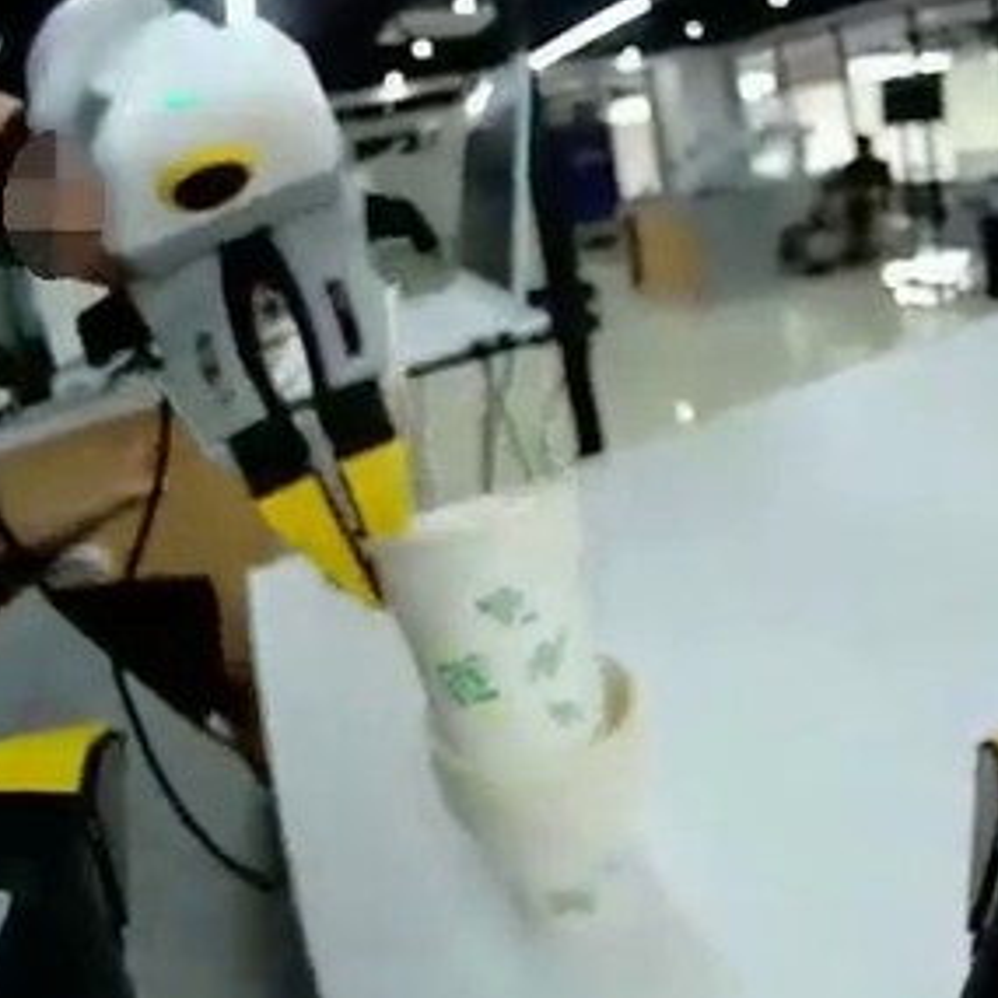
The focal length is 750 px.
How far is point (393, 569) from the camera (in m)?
0.20
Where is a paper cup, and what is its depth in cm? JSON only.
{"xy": [484, 590], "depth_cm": 20.1}
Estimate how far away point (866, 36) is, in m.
5.08
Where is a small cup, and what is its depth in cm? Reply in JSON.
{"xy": [555, 828], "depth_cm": 21.5}
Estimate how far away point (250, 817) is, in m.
0.33
